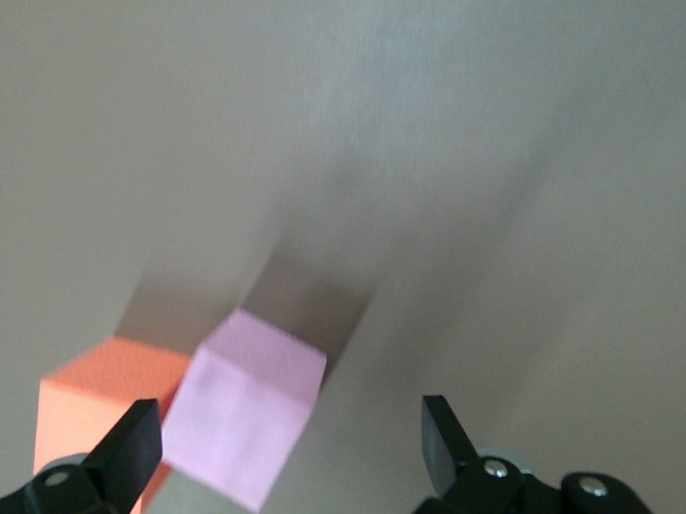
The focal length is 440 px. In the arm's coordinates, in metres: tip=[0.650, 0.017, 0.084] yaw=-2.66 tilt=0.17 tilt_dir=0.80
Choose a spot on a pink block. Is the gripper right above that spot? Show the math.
Pink block: at (244, 402)
Going straight down, the gripper lands at: (327, 321)
Offset right in the image ≈ -0.029 m
Offset up in the image ≈ -0.020 m
Image right, in the arm's axes = (cos(yaw), sin(yaw)) = (cos(-2.66), sin(-2.66)) = (-0.886, -0.463)
Image up, in the arm's axes = (-sin(yaw), cos(yaw)) = (0.463, -0.886)
Move = offset right * image right + offset up * image up = -0.029 * (-0.886, -0.463) + (-0.020) * (0.463, -0.886) = (0.016, 0.031) m
New position = tip + move = (0.650, 0.017) + (0.016, 0.031) = (0.666, 0.048) m
Length of the move = sqrt(0.016^2 + 0.031^2) = 0.035 m
Lined up (within 0.02 m)? 0.035 >= 0.02, so no
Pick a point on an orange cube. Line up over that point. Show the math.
Orange cube: at (88, 393)
Going straight down, the gripper lands at: (327, 321)
Offset right in the image ≈ -0.111 m
Offset up in the image ≈ -0.023 m
Image right, in the arm's axes = (cos(yaw), sin(yaw)) = (cos(-2.66), sin(-2.66)) = (-0.886, -0.463)
Image up, in the arm's axes = (-sin(yaw), cos(yaw)) = (0.463, -0.886)
Move = offset right * image right + offset up * image up = -0.111 * (-0.886, -0.463) + (-0.023) * (0.463, -0.886) = (0.088, 0.072) m
New position = tip + move = (0.650, 0.017) + (0.088, 0.072) = (0.738, 0.089) m
Length of the move = sqrt(0.088^2 + 0.072^2) = 0.114 m
Lined up to begin with (within 0.02 m)? 0.114 >= 0.02, so no
